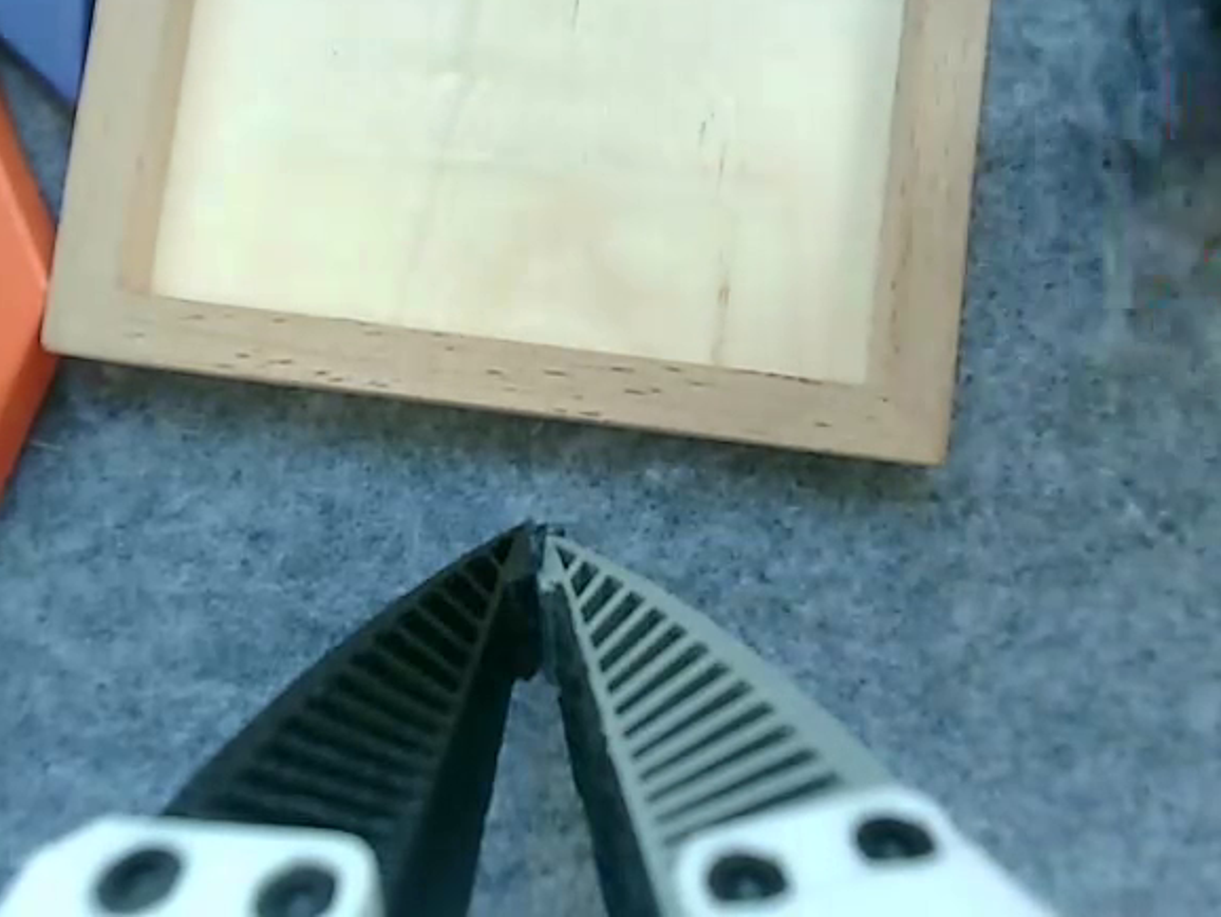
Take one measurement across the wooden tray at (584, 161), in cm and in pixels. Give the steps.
Actual span ≈ 12.2 cm
Edges: (82, 97), (967, 183)
Apparent span = √((967 − 82)² + (183 − 97)²) = 889 px
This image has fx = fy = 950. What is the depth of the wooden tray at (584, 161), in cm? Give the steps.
Depth = focal length × actual span ÷ apparent span = 950 × 12.2 ÷ 889 = 13.0 cm
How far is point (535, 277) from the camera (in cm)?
13.4
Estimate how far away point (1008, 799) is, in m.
0.13
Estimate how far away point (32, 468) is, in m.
0.13
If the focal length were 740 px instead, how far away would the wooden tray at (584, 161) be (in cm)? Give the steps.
Depth = focal length × actual span ÷ apparent span = 740 × 12.2 ÷ 889 = 10.2 cm
